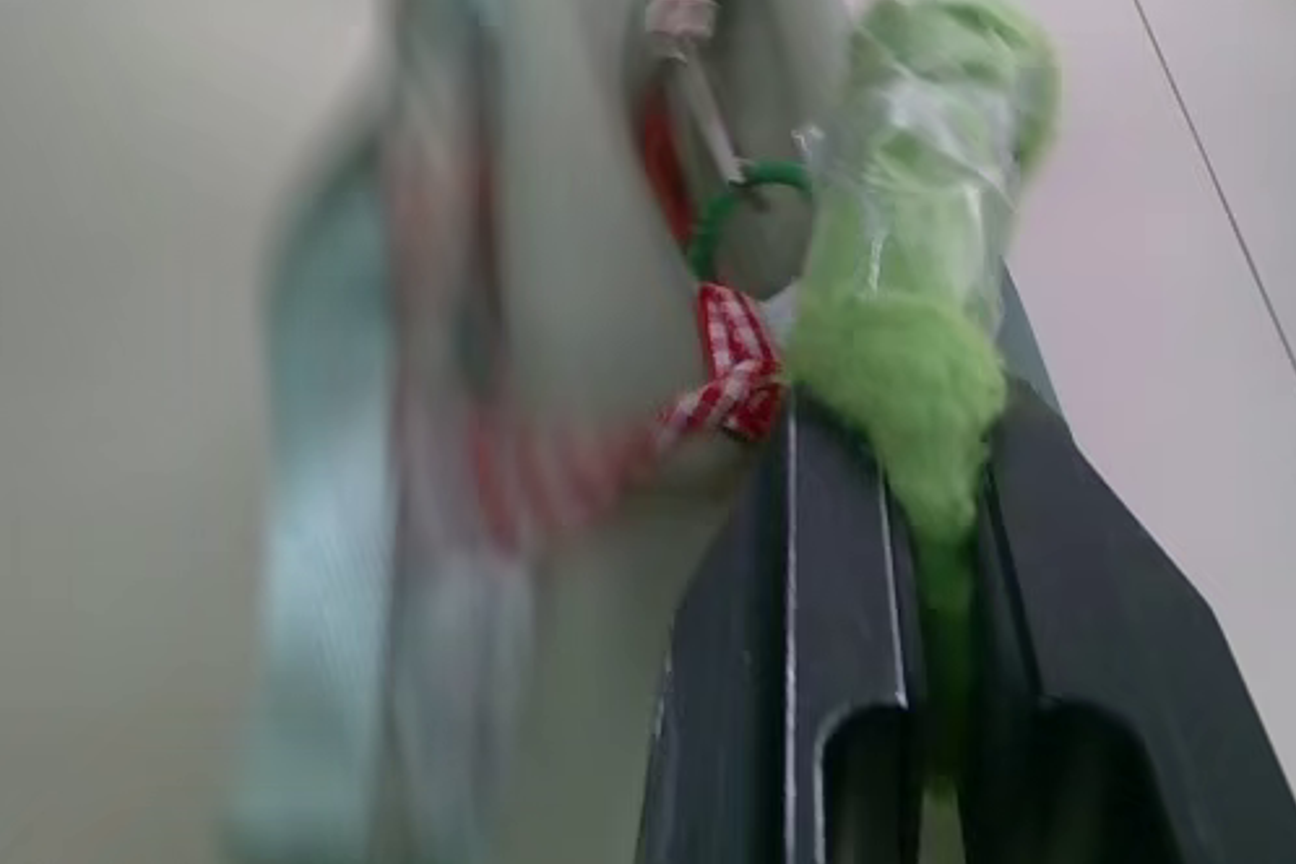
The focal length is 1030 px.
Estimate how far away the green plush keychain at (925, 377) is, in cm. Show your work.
Physical span ≈ 1.8 cm
Edge pixels: (786, 356), (1005, 389)
Apparent span = √((1005 − 786)² + (389 − 356)²) = 221 px
Distance = focal length × physical span / apparent span = 1030 × 1.8 / 221 = 8.4 cm
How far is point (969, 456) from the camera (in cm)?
7.1
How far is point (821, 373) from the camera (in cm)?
7.8
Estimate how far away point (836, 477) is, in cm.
6.9
